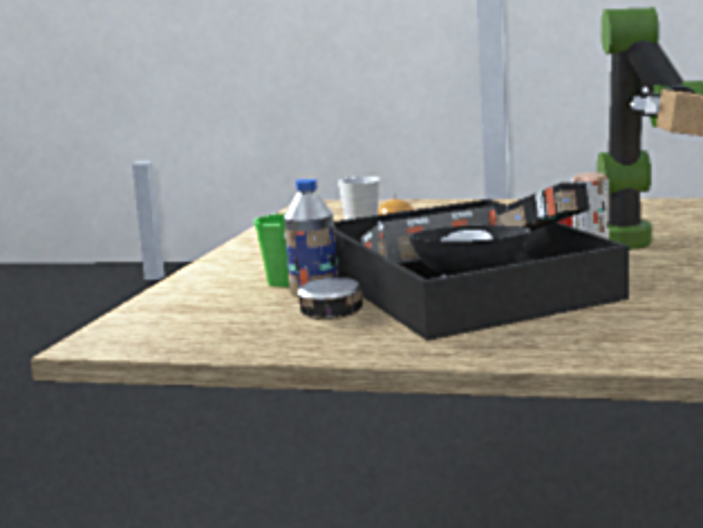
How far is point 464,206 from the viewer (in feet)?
5.445

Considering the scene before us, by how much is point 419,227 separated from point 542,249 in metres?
0.203

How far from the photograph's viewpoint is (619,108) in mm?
1516

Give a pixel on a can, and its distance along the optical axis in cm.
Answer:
(330, 298), 134.2 cm

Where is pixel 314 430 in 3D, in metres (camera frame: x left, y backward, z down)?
(0.087, -2.514, 0.403)

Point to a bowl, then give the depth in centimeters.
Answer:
[469, 251], 130.8 centimeters

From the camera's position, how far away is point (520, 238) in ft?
4.366

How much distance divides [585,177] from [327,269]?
40.9 cm

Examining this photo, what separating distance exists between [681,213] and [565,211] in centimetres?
56.6

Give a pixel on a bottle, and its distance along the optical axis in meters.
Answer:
(310, 238), 1.432 meters

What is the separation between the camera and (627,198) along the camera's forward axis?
1572mm

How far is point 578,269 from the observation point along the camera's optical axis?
1.295 metres

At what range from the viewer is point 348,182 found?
1733mm

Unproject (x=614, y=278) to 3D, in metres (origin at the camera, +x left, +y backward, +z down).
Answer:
(-0.349, -1.318, 0.020)

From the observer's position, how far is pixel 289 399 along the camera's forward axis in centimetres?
272.1

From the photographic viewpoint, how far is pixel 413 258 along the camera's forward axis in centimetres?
144.9

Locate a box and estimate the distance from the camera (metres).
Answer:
[683,112], 1.187 metres

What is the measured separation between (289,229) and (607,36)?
552 millimetres
